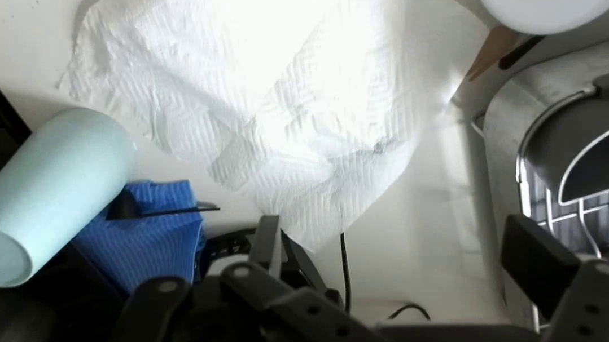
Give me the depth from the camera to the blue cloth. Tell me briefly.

Roughly 18.5 in from the viewpoint.

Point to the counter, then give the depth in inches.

(436,270), 20.5 in

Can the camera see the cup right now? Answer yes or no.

yes

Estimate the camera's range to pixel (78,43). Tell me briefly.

It's 14.6 in away.

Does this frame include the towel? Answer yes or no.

yes

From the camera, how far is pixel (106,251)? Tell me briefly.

It's roughly 18.6 in from the lens.

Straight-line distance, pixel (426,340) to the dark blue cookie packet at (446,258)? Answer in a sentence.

I can't answer that: there isn't a dark blue cookie packet in the photo.

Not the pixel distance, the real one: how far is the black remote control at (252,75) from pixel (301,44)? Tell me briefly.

I can't spot any black remote control.

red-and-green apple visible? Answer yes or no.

no

